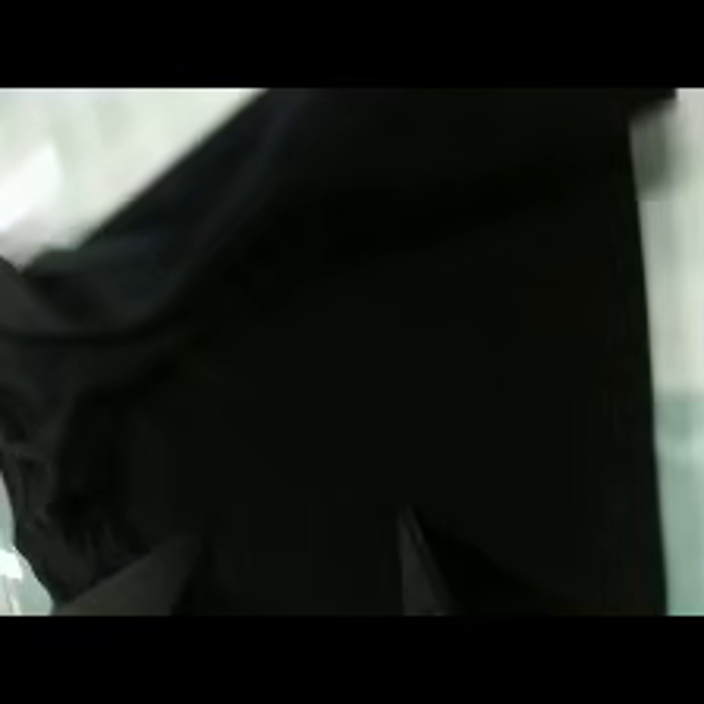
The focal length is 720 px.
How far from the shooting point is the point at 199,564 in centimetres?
16.3

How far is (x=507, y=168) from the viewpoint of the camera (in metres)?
0.262

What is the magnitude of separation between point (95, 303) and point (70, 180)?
10.2cm

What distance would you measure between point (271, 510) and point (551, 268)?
20.2 centimetres

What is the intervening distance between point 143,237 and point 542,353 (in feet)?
0.908

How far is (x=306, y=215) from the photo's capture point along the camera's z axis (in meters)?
0.338

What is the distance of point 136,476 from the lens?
1.581 feet

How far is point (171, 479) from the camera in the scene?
1.496 feet

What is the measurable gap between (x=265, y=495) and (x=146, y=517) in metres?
0.127

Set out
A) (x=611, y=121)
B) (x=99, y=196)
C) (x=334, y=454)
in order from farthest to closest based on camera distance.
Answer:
1. (x=99, y=196)
2. (x=334, y=454)
3. (x=611, y=121)

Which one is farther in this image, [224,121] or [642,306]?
[224,121]

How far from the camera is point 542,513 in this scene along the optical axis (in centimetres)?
27.5

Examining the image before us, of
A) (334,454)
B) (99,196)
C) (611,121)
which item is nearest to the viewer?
(611,121)

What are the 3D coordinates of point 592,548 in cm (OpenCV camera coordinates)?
(10.5, 5.8, 26.4)

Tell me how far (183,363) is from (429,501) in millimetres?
180

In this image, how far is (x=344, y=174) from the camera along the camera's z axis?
317 mm

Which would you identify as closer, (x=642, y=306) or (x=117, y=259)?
(x=642, y=306)

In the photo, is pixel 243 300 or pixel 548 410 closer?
pixel 548 410

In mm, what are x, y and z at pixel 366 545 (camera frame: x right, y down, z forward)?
(29, 74, 343)

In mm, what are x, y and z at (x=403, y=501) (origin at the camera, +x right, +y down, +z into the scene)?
(44, 49, 322)

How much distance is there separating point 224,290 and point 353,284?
91 mm

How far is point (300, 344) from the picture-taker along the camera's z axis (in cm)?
35.5

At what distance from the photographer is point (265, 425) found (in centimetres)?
38.4
